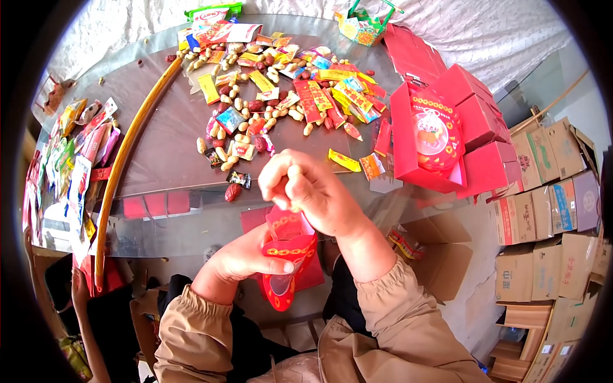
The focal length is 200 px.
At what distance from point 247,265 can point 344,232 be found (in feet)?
0.42

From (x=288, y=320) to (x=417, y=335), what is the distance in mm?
700

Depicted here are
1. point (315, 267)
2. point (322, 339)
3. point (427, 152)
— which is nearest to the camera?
point (322, 339)

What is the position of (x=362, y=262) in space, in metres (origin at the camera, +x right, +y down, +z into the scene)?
(0.060, 0.092, 0.252)

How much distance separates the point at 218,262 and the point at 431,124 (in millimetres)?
536

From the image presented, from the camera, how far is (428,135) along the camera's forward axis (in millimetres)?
425

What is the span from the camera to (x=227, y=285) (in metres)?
0.25

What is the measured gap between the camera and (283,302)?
0.29m

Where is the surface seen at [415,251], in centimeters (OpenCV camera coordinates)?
(53.3, 31.3, 95.3)

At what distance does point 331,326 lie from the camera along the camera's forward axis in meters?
0.35

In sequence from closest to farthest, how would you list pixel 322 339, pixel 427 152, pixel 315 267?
pixel 322 339, pixel 427 152, pixel 315 267

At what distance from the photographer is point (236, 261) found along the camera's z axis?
231mm

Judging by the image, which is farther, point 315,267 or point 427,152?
point 315,267

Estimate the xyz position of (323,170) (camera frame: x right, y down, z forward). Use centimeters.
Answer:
(0.6, -2.4, 19.4)

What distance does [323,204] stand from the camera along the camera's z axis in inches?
7.59

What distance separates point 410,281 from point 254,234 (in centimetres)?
23.9

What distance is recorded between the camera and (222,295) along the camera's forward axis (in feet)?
0.79

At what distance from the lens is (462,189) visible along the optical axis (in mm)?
435

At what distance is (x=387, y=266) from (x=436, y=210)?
0.57m

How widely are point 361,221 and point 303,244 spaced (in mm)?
76

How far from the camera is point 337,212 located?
20.2 centimetres

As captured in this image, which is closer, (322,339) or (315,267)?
(322,339)

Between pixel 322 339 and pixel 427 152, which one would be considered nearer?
pixel 322 339
